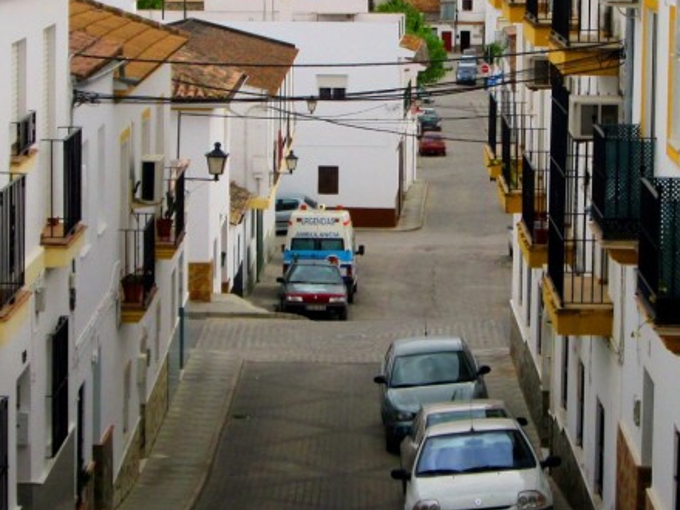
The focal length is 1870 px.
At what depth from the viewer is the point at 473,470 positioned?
19.5 meters

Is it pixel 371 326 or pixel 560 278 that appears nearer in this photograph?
pixel 560 278

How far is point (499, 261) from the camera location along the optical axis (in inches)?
1962

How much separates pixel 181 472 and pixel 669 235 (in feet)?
42.9

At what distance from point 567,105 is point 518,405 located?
10.9 m

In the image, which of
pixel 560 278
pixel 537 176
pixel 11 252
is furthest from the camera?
pixel 537 176

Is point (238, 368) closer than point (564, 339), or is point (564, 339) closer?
point (564, 339)

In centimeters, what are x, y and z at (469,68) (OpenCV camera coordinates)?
(547, -789, 7896)

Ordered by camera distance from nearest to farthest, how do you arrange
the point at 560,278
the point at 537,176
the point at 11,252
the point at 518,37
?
the point at 11,252, the point at 560,278, the point at 537,176, the point at 518,37

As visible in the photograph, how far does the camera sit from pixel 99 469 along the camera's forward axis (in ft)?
72.8

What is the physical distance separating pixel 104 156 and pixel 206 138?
15.6m

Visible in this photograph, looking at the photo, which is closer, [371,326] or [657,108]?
[657,108]

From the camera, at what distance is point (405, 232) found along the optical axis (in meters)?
57.6

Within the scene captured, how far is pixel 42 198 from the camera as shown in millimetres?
17398

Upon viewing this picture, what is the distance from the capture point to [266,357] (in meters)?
34.8

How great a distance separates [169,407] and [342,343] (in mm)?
6897

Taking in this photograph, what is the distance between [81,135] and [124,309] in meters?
5.48

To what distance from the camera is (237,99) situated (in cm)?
2718

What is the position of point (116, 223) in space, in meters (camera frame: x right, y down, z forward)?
(-2.73, -0.39, 22.91)

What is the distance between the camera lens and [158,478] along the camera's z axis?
25519mm

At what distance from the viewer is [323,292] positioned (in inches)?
1643

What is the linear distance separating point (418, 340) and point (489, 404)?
5075 millimetres

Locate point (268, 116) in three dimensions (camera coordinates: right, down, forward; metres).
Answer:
(-1.73, -3.32, 44.81)
